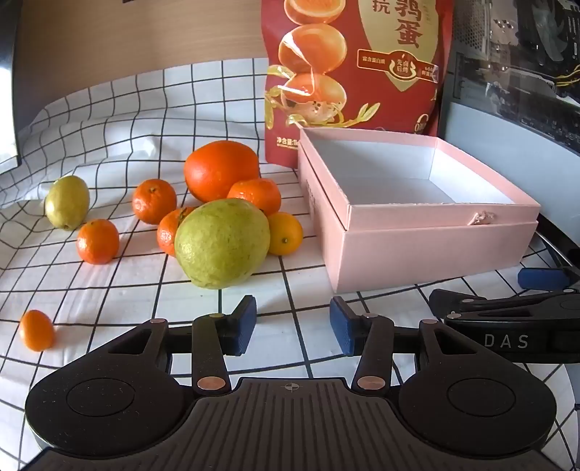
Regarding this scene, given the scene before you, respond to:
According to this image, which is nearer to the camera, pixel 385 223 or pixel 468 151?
pixel 385 223

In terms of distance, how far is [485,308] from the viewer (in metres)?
0.112

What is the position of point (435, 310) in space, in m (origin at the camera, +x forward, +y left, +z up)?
(0.160, -0.098, -0.049)

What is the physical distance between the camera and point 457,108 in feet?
1.041

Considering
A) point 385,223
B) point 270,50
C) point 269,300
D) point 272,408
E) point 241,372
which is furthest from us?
point 270,50

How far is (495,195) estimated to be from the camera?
8.87 inches

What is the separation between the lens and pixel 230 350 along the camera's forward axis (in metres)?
0.095

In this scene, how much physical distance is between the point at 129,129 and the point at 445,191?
1.473 feet

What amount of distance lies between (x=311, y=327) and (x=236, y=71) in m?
0.375

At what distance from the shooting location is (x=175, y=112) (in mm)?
361

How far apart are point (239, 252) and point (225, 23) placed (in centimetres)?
37.2

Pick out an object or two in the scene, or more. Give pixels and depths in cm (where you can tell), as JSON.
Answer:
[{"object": "wooden wall", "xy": [126, 37], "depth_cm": 27.8}, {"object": "small guava", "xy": [67, 201], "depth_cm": 21.8}, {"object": "yellow kumquat", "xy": [285, 234], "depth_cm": 20.4}, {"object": "large green guava", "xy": [221, 241], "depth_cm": 15.3}, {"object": "lone kumquat", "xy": [36, 330]}, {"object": "red snack bag", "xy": [347, 65], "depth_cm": 27.8}]

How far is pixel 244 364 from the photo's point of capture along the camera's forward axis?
138mm

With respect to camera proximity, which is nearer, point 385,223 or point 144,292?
point 385,223

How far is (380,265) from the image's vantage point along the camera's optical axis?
17.2cm

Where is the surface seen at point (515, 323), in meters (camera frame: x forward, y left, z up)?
(0.091, -0.107, -0.040)

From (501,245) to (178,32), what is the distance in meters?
0.492

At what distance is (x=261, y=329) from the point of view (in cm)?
15.9
